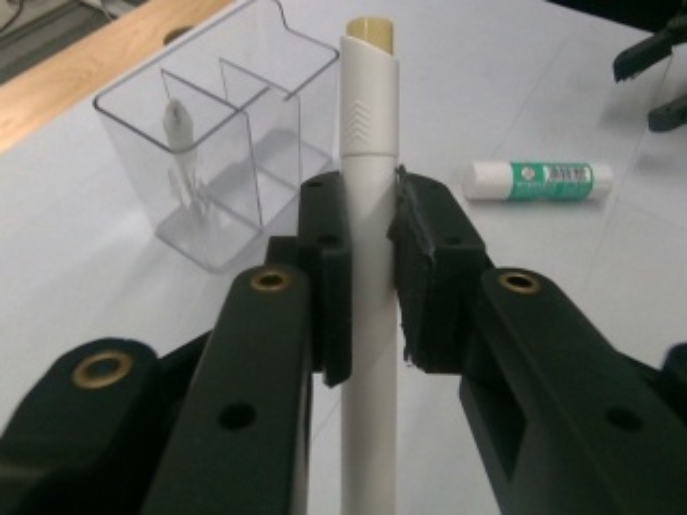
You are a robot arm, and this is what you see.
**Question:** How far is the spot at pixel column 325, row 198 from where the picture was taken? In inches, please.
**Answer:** 4.2 in

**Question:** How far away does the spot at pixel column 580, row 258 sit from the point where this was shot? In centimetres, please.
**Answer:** 30.1 cm

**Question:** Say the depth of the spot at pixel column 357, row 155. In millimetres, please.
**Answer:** 113 mm

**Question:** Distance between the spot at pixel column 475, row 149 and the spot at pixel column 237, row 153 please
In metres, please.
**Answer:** 0.198 m

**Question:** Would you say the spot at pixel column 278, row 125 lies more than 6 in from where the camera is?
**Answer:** Yes

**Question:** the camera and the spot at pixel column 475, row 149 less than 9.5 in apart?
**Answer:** No

